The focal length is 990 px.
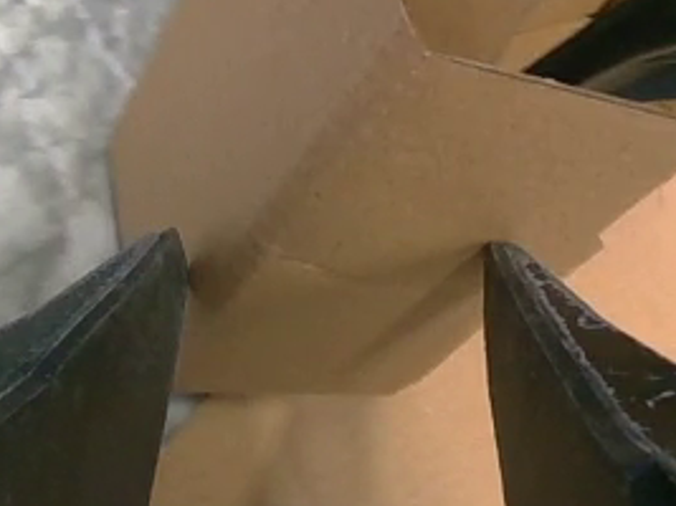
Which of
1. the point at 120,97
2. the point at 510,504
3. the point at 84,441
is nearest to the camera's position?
the point at 84,441

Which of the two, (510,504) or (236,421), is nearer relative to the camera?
(510,504)

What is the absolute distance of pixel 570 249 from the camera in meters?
0.168

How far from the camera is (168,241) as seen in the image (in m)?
0.144

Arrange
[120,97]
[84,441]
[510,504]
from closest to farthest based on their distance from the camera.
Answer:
[84,441] < [510,504] < [120,97]

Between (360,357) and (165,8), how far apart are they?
9.0 cm

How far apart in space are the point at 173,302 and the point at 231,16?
4.4 centimetres

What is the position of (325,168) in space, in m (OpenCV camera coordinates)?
(-0.002, -0.011, 0.129)

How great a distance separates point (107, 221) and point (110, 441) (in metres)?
0.083

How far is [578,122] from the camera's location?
13.5 cm

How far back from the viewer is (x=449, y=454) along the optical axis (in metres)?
0.213

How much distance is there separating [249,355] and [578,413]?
0.093 metres

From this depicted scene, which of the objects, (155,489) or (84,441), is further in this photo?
(155,489)

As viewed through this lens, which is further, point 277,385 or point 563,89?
point 277,385

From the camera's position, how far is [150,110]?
179 millimetres

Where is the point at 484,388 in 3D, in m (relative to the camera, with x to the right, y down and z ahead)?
(0.033, 0.030, 0.225)

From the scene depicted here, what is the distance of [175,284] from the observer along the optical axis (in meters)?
0.148

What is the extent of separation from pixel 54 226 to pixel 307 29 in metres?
0.075

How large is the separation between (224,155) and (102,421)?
5.3cm

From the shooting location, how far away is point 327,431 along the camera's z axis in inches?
7.80

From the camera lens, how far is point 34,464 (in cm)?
9.1

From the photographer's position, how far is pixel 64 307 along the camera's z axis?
4.50 inches

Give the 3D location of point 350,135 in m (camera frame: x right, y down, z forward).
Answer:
(0.002, -0.015, 0.124)
